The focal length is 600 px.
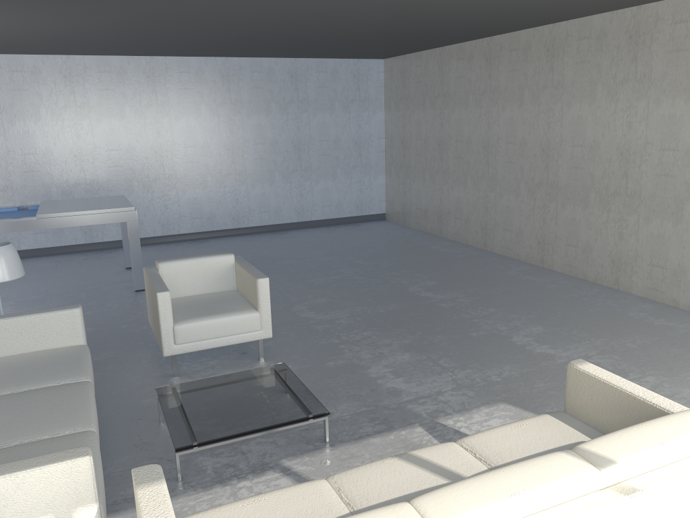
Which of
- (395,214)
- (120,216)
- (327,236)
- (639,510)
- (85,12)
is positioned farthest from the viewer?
(395,214)

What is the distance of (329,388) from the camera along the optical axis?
375cm

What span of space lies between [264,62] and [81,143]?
2709mm

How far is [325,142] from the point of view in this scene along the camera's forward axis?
906cm

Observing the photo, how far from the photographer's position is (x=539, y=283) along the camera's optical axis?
5898mm

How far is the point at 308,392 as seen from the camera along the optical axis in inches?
129

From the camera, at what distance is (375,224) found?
940 centimetres

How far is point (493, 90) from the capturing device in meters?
6.92

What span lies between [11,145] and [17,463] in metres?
6.58

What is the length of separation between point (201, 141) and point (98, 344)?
4366 millimetres

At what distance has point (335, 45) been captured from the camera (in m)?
7.26

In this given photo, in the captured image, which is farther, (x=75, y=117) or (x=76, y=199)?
(x=75, y=117)

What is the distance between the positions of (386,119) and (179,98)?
10.3 ft

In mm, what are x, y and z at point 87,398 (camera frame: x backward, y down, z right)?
(-2874, 669, -1236)

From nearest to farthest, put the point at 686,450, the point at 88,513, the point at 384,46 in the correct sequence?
1. the point at 686,450
2. the point at 88,513
3. the point at 384,46

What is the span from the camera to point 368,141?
9355 millimetres

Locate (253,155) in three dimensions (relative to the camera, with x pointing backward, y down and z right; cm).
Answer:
(-865, -150, -133)

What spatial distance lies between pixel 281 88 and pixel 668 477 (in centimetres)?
776

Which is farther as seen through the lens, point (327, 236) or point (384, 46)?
point (327, 236)

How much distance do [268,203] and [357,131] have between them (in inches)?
70.6

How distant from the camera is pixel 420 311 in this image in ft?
17.0

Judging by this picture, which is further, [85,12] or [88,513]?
[85,12]

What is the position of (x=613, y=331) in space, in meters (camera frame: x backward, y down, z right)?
(-4.57, 0.55, 2.05)
